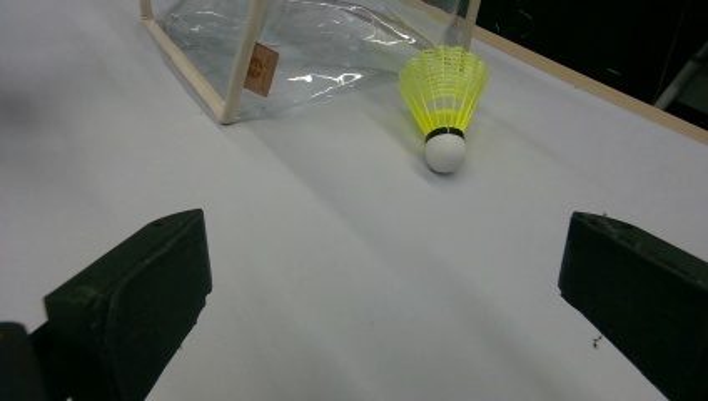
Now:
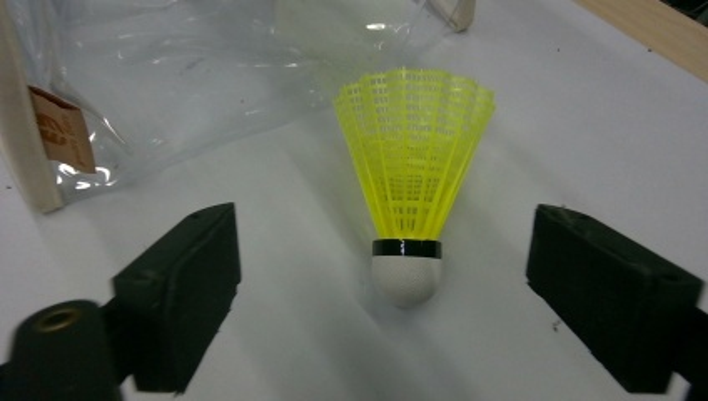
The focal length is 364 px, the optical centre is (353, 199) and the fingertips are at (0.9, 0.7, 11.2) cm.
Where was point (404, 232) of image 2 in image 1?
[444, 124]
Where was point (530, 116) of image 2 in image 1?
[507, 107]
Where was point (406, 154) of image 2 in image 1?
[445, 86]
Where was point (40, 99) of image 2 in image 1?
[260, 48]
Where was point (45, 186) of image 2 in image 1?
[235, 104]
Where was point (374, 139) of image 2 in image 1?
[426, 82]
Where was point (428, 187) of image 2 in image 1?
[457, 102]
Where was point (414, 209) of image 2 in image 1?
[449, 113]
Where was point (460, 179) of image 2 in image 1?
[473, 104]
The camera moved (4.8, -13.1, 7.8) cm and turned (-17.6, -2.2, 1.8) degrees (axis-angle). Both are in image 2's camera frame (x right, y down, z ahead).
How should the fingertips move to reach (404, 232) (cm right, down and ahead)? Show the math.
Match in image 1: (444, 124)
Lens distortion: small
With the camera's turn undone = (444, 124) rotated by (17.6, 2.2, -1.8) degrees = (467, -10)
Shift in y = -10 - 232 = -242 px
Pixels from centre = -10 - 199 = -209 px
Depth = (focal length × move down - pixels from centre × move ahead) / shift = (364 × (-13.1) - (-209) × 7.8) / (-242) = (-4768.4 - (-1630.2)) / (-242) = -3138.2 / (-242) = 13.0 cm
Right of the camera = (x - centre x) × depth / focal length = (404 - 353) × 13.0 / 364 = 1.8 cm
Down from the camera = (y - centre y) × depth / focal length = (232 - 199) × 13.0 / 364 = 1.2 cm
Offset = (right, down, depth) - fingertips = (1.8, 1.2, 13.0) - (0.9, 0.7, 11.2) = (0.9, 0.5, 1.8) cm
Would closing now pinch that exact spot? no
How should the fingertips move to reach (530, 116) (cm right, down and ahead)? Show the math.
Match in image 1: (507, 107)
Lens distortion: small
With the camera's turn undone = (507, 107) rotated by (17.6, 2.2, -1.8) degrees = (542, -36)
Shift in y = -36 - 116 = -152 px
Pixels from centre = -36 - 199 = -235 px
Depth = (focal length × move down - pixels from centre × move ahead) / shift = (364 × (-13.1) - (-235) × 7.8) / (-152) = (-4768.4 - (-1833)) / (-152) = -2935.4 / (-152) = 19.3 cm
Right of the camera = (x - centre x) × depth / focal length = (530 - 353) × 19.3 / 364 = 9.4 cm
Down from the camera = (y - centre y) × depth / focal length = (116 - 199) × 19.3 / 364 = -4.4 cm
Offset = (right, down, depth) - fingertips = (9.4, -4.4, 19.3) - (0.9, 0.7, 11.2) = (8.5, -5.1, 8.1) cm
Would closing now pinch that exact spot? no
